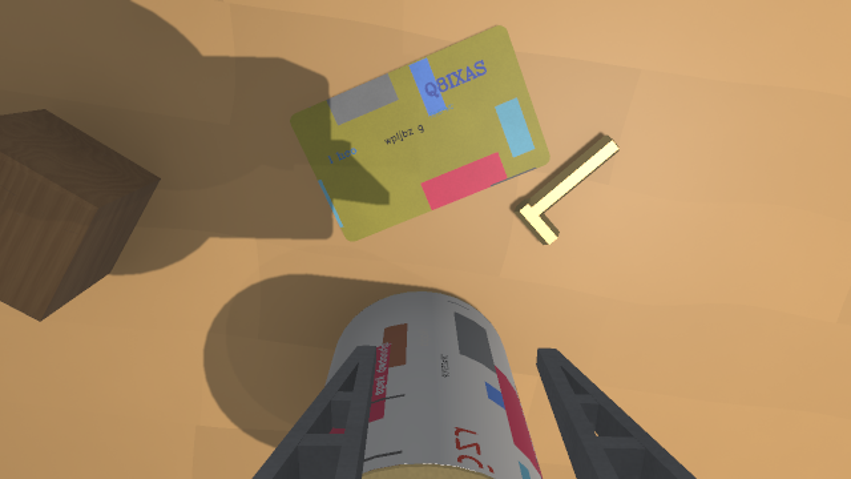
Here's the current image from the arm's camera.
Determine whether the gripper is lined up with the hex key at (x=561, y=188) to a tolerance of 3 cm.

no

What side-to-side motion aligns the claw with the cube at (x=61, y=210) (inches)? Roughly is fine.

left 5 in

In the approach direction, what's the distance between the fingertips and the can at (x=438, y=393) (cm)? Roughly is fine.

3 cm

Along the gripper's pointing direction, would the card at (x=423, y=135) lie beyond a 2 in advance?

yes

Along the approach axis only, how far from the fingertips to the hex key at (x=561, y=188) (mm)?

96 mm

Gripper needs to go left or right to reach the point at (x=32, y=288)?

left

